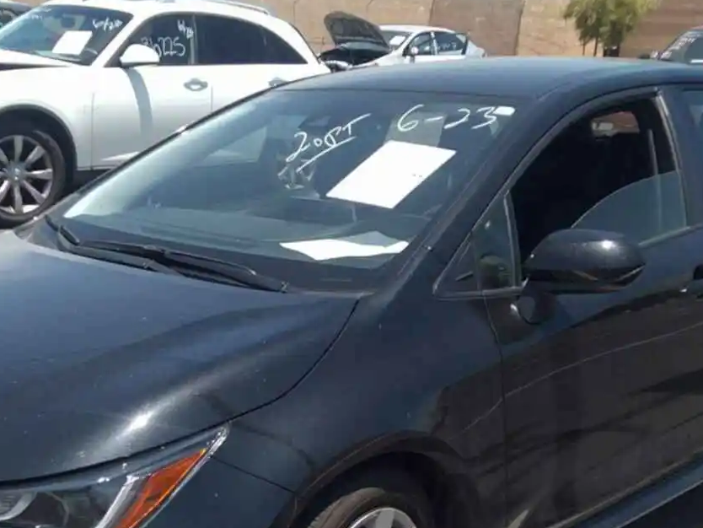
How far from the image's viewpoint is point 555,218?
3.89m

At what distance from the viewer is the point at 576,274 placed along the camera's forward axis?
3.53m

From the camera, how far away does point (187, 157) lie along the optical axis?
4470 mm

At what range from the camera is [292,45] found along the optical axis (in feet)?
37.7

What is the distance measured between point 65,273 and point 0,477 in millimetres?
1072

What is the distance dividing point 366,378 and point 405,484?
0.99ft

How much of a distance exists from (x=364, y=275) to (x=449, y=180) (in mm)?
469

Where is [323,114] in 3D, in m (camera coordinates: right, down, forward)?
(-0.10, -0.50, 4.37)

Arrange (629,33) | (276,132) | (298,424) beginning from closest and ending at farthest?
1. (298,424)
2. (276,132)
3. (629,33)

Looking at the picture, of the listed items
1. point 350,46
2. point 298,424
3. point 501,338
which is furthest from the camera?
point 350,46

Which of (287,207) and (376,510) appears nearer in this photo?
(376,510)

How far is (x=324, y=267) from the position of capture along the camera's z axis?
349 centimetres

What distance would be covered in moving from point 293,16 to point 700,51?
18.3 meters

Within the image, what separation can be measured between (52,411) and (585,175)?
6.37 feet

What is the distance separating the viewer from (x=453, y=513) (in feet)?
11.0

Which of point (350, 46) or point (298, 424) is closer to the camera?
point (298, 424)

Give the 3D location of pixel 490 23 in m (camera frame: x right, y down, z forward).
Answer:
(4.46, -7.71, 42.67)

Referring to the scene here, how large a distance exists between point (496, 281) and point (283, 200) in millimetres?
779

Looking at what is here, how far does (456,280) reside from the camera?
3.47 m

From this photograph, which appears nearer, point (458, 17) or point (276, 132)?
point (276, 132)

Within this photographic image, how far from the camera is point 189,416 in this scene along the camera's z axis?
283 cm

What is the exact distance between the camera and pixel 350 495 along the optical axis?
300 centimetres

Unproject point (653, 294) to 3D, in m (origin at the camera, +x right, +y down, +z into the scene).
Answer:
(0.94, 0.10, 4.03)
